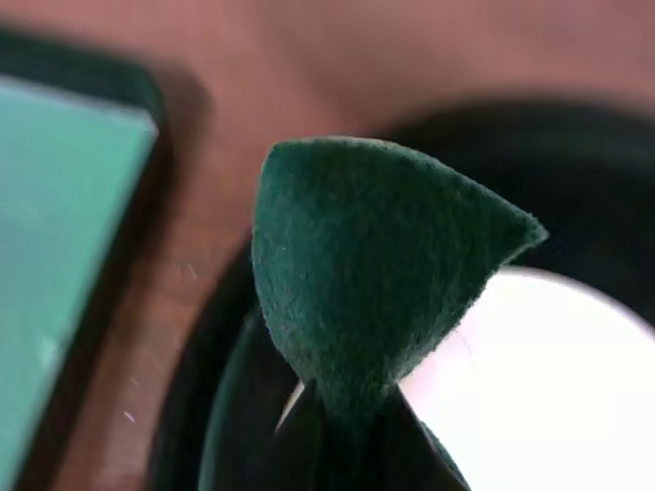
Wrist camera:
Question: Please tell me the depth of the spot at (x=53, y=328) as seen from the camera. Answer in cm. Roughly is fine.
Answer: Roughly 18 centimetres

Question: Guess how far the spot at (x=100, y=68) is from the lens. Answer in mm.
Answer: Roughly 220 millimetres

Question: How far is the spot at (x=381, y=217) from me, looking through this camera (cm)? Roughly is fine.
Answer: Roughly 8 centimetres

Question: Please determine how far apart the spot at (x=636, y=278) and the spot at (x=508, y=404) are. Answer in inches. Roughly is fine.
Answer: Roughly 4 inches

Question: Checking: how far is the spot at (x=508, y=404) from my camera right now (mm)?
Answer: Roughly 182 millimetres

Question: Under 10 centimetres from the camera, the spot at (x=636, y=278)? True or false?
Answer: False

